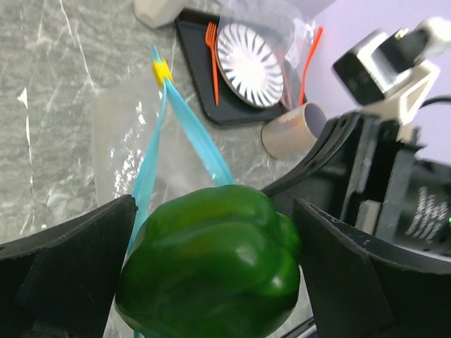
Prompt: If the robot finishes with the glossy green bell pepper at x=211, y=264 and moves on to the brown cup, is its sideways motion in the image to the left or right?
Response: Right

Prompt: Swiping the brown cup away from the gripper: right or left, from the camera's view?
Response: Right

